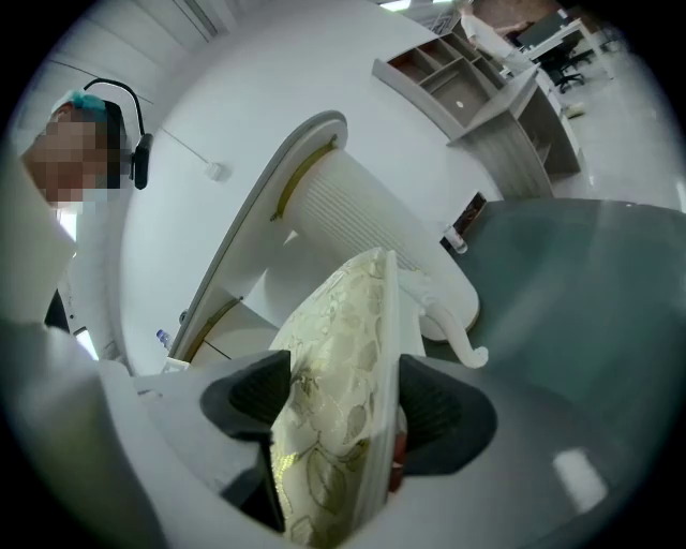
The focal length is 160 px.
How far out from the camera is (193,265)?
856 mm

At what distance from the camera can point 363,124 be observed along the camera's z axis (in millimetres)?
625
